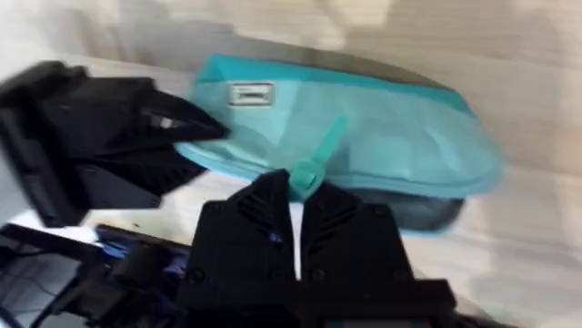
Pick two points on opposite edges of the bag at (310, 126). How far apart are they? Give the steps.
Physical span ≈ 22.6 cm
Edges: (191, 92), (497, 180)
Span in the image = √((497 - 191)² + (180 - 92)²) = 318 px
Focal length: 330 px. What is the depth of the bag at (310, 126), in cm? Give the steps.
Depth = focal length · physical span / span in the image = 330 · 22.6 / 318 = 23.5 cm
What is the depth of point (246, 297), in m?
0.102
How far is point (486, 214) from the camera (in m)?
0.325
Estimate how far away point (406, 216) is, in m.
0.221
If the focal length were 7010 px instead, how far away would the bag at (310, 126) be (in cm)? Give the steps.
Depth = focal length · physical span / span in the image = 7010 · 22.6 / 318 = 498.2 cm
